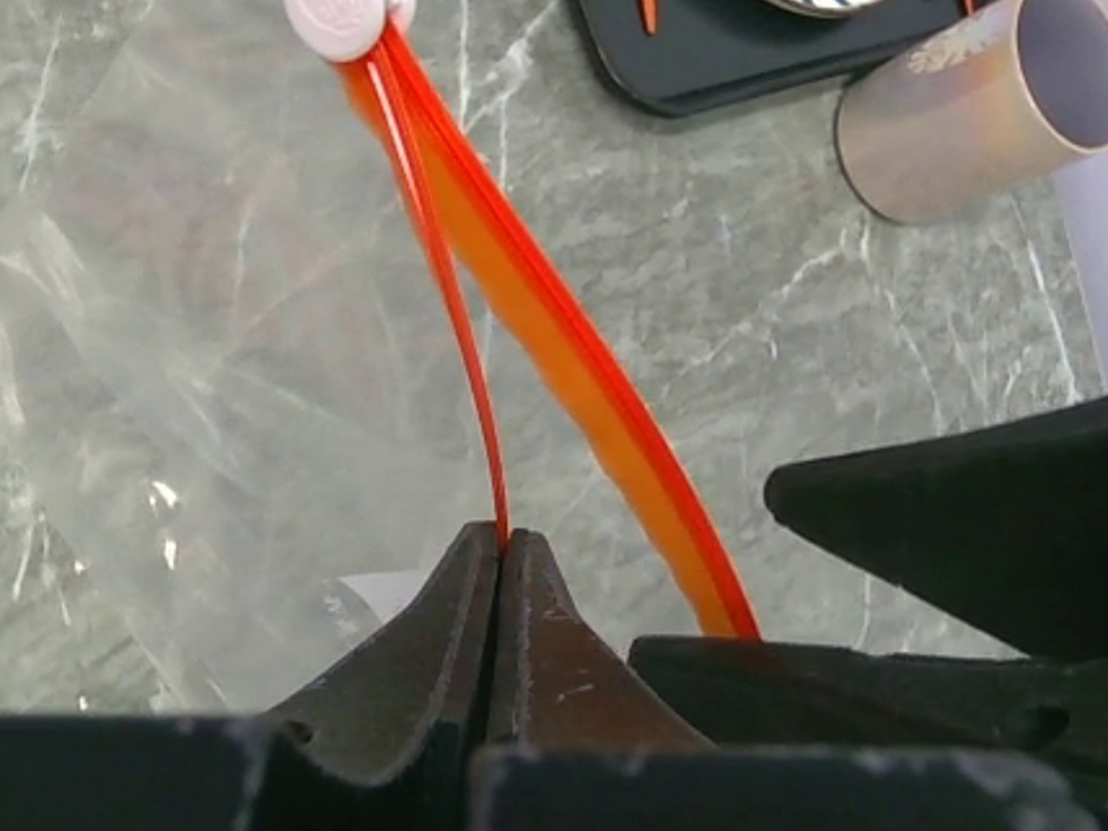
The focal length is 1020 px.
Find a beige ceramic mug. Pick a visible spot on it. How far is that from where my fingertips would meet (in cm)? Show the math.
Where the fingertips would meet: at (510, 551), depth ≈ 14.9 cm
Beige ceramic mug: at (1005, 99), depth ≈ 45.3 cm
Forward = object depth - fingertip depth = 45.3 - 14.9 = 30.4 cm
Right of the fingertips ≈ 21.1 cm
Down from the fingertips ≈ -16.7 cm
Total distance = sqrt(forward^2 + right^2 + down^2) = sqrt(30.4^2 + 21.1^2 + (-16.7)^2) = 40.6 cm
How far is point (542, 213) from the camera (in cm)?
45.6
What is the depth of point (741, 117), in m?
0.52
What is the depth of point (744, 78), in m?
0.52
